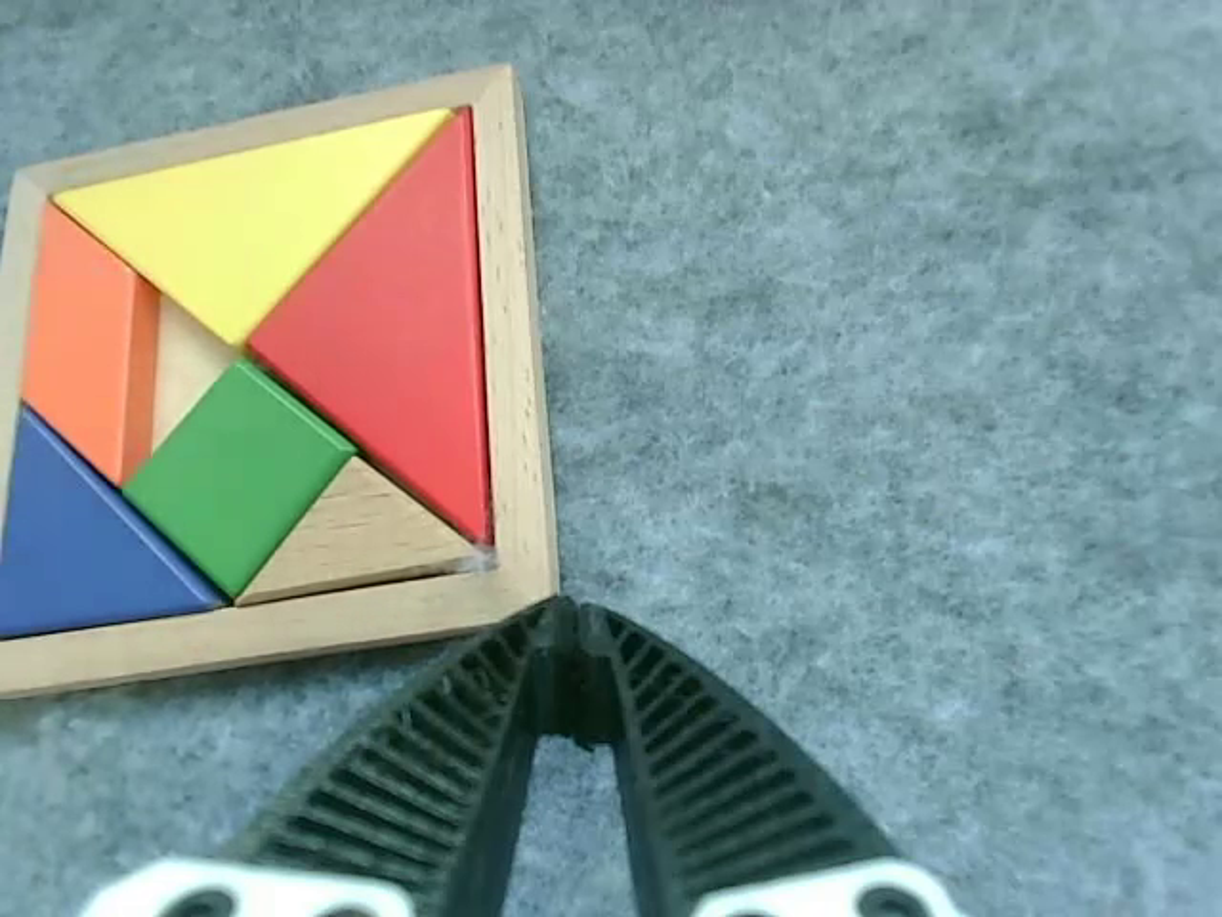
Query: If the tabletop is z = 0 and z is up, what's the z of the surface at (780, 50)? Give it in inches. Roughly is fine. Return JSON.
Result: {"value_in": 0}
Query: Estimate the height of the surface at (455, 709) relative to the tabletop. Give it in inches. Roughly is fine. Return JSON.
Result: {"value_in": 2}
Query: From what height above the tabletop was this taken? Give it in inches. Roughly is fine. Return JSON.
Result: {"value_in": 6}
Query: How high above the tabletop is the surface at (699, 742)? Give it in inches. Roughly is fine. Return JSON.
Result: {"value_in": 2}
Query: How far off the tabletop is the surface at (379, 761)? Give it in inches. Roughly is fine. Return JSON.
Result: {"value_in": 2}
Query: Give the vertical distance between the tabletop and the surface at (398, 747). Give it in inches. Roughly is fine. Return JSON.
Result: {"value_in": 2}
